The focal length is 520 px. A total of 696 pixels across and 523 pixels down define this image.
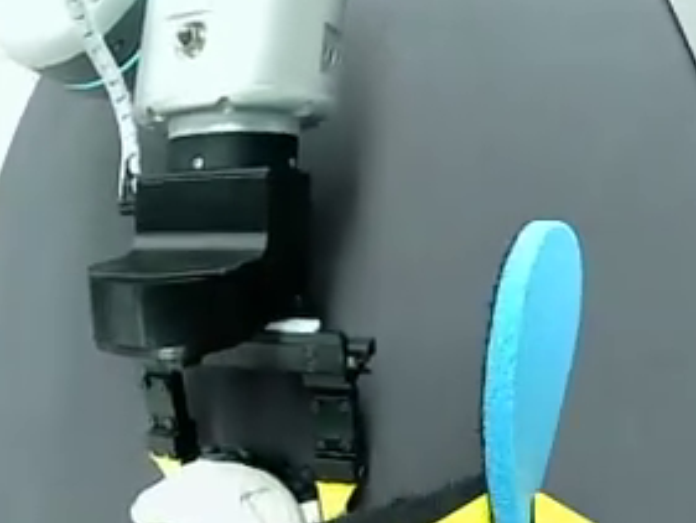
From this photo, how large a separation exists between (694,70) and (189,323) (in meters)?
0.389

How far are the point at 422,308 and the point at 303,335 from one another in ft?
0.330

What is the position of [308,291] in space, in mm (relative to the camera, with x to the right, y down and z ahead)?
(-25, 18, 322)

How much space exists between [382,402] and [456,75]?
0.236 meters

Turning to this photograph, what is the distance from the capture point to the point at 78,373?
13.71 inches

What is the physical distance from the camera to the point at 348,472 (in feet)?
0.761

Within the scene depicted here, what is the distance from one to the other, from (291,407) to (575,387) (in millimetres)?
164

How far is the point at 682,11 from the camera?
0.330m

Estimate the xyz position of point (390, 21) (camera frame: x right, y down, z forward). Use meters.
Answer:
(0.023, -0.199, 0.403)

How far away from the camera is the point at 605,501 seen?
233 millimetres

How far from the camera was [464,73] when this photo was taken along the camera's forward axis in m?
0.362

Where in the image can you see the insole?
(533, 353)

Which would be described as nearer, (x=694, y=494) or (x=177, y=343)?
(x=177, y=343)

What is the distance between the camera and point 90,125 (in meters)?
0.450

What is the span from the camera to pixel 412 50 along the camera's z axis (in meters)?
0.383

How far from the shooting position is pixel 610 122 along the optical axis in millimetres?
319

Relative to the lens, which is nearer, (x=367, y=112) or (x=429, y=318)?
(x=429, y=318)

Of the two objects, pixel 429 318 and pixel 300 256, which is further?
pixel 429 318
